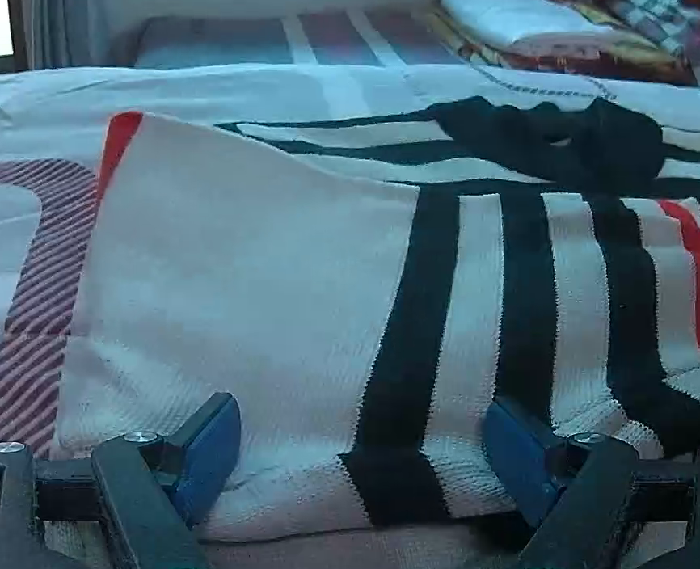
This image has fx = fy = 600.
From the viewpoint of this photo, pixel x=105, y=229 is 8.0 inches away.
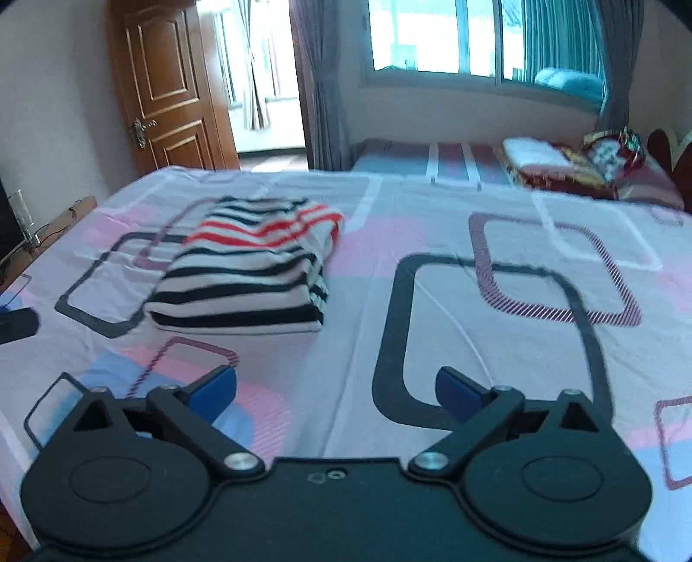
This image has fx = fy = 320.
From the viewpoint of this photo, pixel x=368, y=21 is 56.0 inches away.
